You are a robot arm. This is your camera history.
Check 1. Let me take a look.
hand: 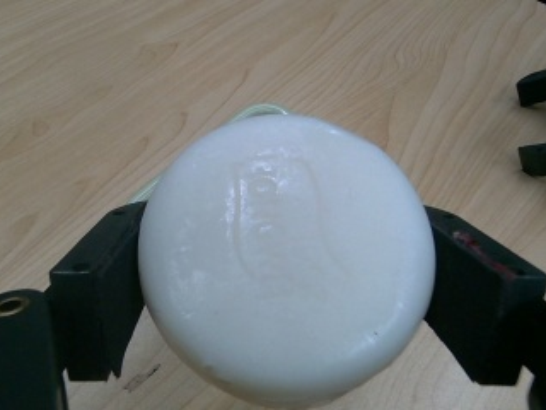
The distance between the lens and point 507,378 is 7.4 centimetres.
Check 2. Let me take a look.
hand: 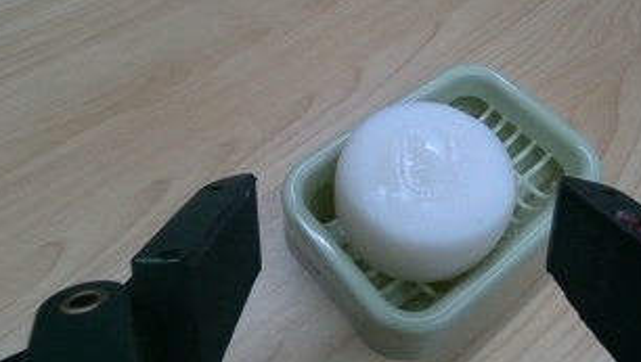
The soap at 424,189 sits 15.1 centimetres from the camera.
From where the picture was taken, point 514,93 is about 20.0 centimetres away.
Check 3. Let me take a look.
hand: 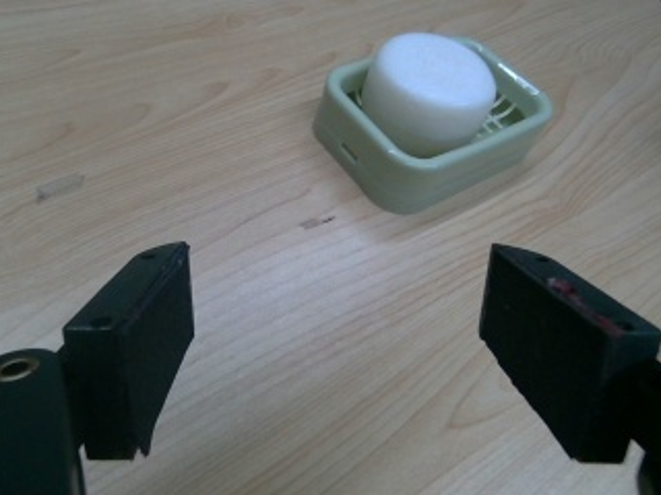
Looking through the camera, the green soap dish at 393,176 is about 22.2 centimetres away.
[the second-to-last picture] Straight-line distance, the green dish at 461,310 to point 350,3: 20.5 centimetres.
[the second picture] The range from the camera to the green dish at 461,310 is 15.2 centimetres.
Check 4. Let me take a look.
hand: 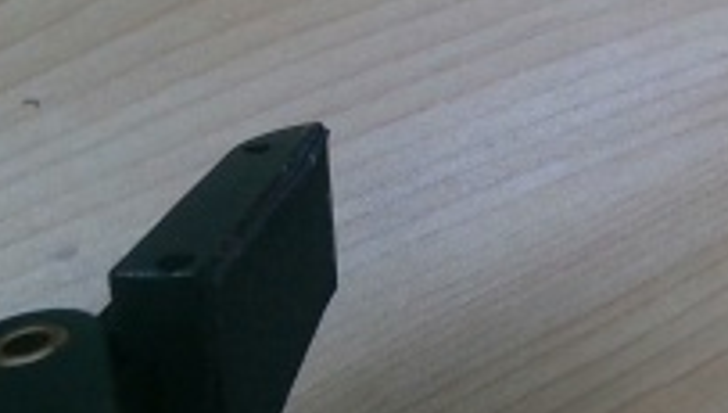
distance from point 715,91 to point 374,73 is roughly 7.1 centimetres
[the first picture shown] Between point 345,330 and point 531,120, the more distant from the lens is point 531,120.
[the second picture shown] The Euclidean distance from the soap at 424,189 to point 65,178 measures 16.6 centimetres.
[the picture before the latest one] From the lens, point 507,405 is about 19.3 centimetres away.
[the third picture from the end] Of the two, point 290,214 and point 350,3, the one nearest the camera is point 290,214.
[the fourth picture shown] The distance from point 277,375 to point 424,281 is 5.6 centimetres.
